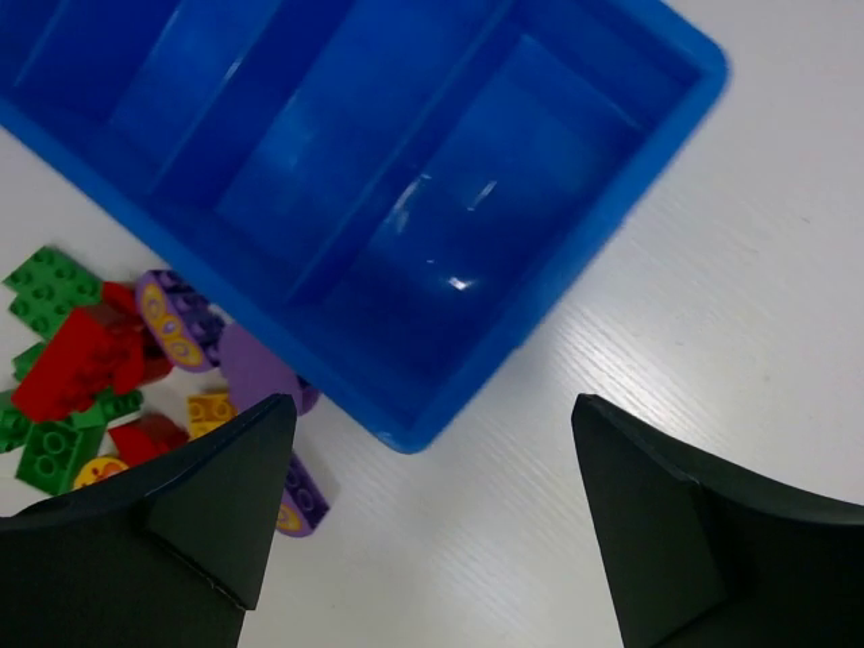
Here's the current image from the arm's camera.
### When the gripper slides sideways to push the green brick at (58,451), which side of the gripper trails, right or left, from the camera's view?
right

### Which edge of the green brick at (58,451), left or right as the camera sees it, should a person grab to hold it at the end farthest from the gripper?
left

